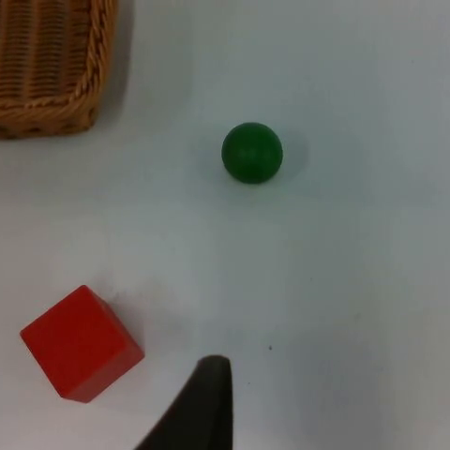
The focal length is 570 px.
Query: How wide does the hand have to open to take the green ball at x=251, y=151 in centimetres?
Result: ~4.3 cm
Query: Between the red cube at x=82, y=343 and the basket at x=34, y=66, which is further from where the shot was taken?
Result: the basket
